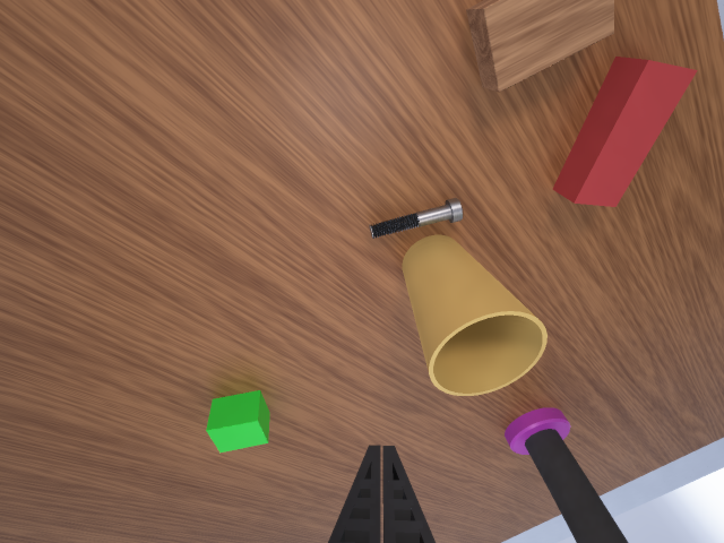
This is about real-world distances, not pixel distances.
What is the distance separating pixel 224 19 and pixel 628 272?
415 millimetres

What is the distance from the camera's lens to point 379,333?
358mm

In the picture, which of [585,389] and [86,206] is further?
[585,389]

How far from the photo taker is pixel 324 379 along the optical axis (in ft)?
1.26

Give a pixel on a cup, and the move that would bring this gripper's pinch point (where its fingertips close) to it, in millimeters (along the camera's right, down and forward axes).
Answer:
[459, 303], offset (53, -47, 88)

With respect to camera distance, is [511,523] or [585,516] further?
[511,523]

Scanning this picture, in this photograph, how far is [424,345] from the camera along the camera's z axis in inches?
9.15

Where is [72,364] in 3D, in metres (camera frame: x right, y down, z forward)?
(-0.259, 0.084, 0.318)

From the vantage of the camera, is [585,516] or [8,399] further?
[585,516]

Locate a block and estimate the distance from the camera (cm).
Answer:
[533, 35], 20.3 cm

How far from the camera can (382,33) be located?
0.695 feet

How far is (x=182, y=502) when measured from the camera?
1.594ft

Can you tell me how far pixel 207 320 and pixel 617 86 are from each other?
36.0cm

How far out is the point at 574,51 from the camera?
0.21 metres

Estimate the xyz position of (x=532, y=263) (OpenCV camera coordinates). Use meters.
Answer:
(0.162, -0.008, 0.337)

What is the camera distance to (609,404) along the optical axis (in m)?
0.52

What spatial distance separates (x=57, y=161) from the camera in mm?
223

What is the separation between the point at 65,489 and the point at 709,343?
836 millimetres

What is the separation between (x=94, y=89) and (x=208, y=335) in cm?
20.3

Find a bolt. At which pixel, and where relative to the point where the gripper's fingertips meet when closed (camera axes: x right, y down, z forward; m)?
[420, 218], offset (0.038, -0.107, 0.141)
